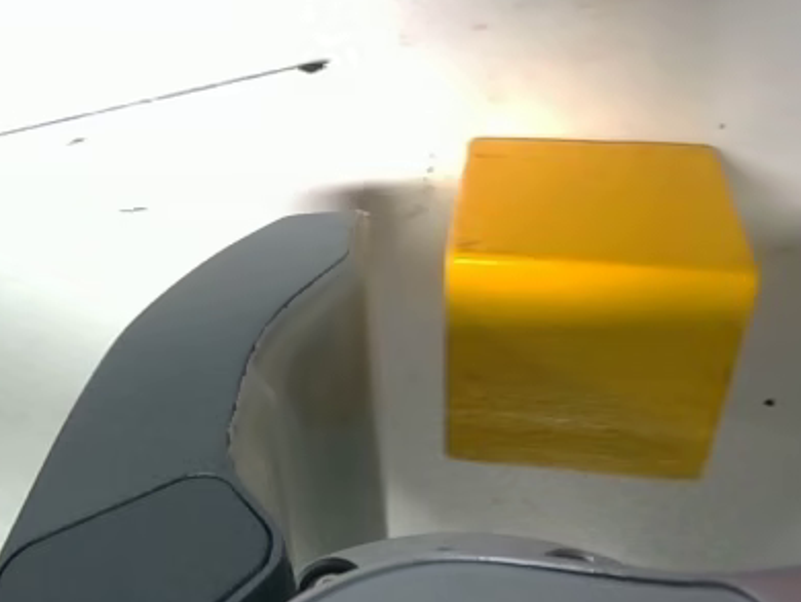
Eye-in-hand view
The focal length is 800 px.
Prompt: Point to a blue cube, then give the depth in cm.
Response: not in frame

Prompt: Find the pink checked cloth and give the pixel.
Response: not in this picture

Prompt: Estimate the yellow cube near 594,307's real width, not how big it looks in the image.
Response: 4.1 cm

